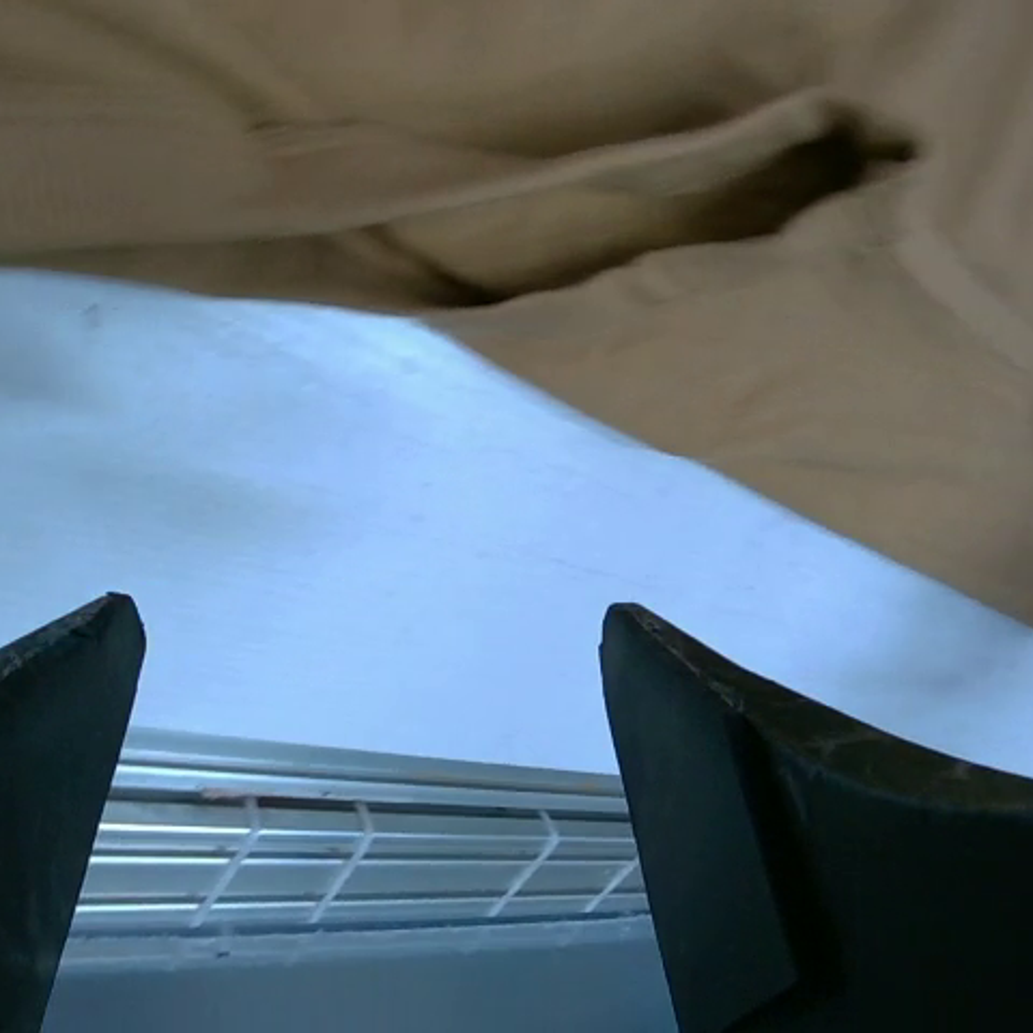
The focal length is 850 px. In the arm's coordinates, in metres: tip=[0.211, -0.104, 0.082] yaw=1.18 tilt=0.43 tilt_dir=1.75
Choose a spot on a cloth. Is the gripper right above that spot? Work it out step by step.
Cloth: pixel (659, 181)
Where the gripper would land: (274, 430)
Offset right in the image ≈ 0.087 m
Offset up in the image ≈ 0.052 m
Image right, in the arm's axes = (cos(yaw), sin(yaw)) = (cos(1.18), sin(1.18)) = (0.381, 0.925)
Image up, in the arm's axes = (-sin(yaw), cos(yaw)) = (-0.925, 0.381)
Move = offset right * image right + offset up * image up = 0.087 * (0.381, 0.925) + 0.052 * (-0.925, 0.381) = (-0.015, 0.100) m
Goal = tip + move = (0.211, -0.104) + (-0.015, 0.100) = (0.196, -0.004) m
Length of the move = sqrt((-0.015)^2 + 0.100^2) = 0.101 m
Lined up (within 0.02 m)? 0.101 >= 0.02, so no
